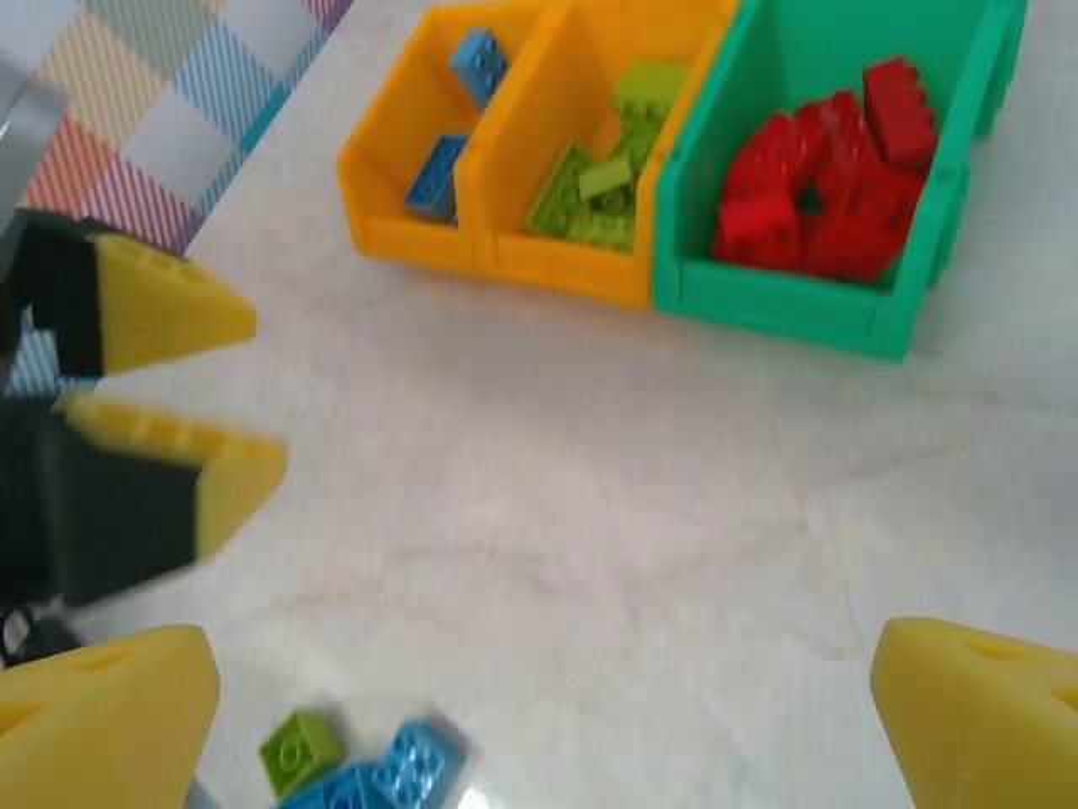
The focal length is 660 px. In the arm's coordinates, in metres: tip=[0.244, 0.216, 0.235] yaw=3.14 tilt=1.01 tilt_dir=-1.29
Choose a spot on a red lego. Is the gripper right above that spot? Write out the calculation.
Red lego: pixel (896, 101)
Going straight down, the gripper lands at: (765, 720)
Offset right in the picture: about 0.116 m
Offset up in the picture: about 0.270 m
Picture right, in the arm's axes = (cos(yaw), sin(yaw)) = (cos(3.14), sin(3.14)) = (-1.000, 0.002)
Picture up, in the arm's axes = (-sin(yaw), cos(yaw)) = (-0.002, -1.000)
Move = offset right * picture right + offset up * picture up = 0.116 * (-1.000, 0.002) + 0.270 * (-0.002, -1.000) = (-0.117, -0.270) m
Goal = tip + move = (0.244, 0.216) + (-0.117, -0.270) = (0.127, -0.054) m
Length of the move = sqrt((-0.117)^2 + (-0.270)^2) = 0.294 m
Lined up (within 0.02 m)? 0.294 >= 0.02, so no
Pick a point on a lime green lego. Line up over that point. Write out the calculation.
Lime green lego: pixel (305, 749)
Going straight down, the gripper lands at: (765, 720)
Offset right in the picture: about -0.232 m
Offset up in the picture: about -0.008 m
Picture right, in the arm's axes = (cos(yaw), sin(yaw)) = (cos(3.14), sin(3.14)) = (-1.000, 0.002)
Picture up, in the arm's axes = (-sin(yaw), cos(yaw)) = (-0.002, -1.000)
Move = offset right * picture right + offset up * picture up = -0.232 * (-1.000, 0.002) + (-0.008) * (-0.002, -1.000) = (0.232, 0.008) m
Goal = tip + move = (0.244, 0.216) + (0.232, 0.008) = (0.476, 0.224) m
Length of the move = sqrt(0.232^2 + 0.008^2) = 0.232 m
Already lined up (within 0.02 m)? 0.232 >= 0.02, so no
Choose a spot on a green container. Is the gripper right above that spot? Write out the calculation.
Green container: pixel (792, 51)
Going straight down, the gripper lands at: (765, 720)
Offset right in the picture: about 0.077 m
Offset up in the picture: about 0.324 m
Picture right, in the arm's axes = (cos(yaw), sin(yaw)) = (cos(3.14), sin(3.14)) = (-1.000, 0.002)
Picture up, in the arm's axes = (-sin(yaw), cos(yaw)) = (-0.002, -1.000)
Move = offset right * picture right + offset up * picture up = 0.077 * (-1.000, 0.002) + 0.324 * (-0.002, -1.000) = (-0.078, -0.324) m
Goal = tip + move = (0.244, 0.216) + (-0.078, -0.324) = (0.166, -0.108) m
Length of the move = sqrt((-0.078)^2 + (-0.324)^2) = 0.333 m
Lined up (within 0.02 m)? 0.333 >= 0.02, so no
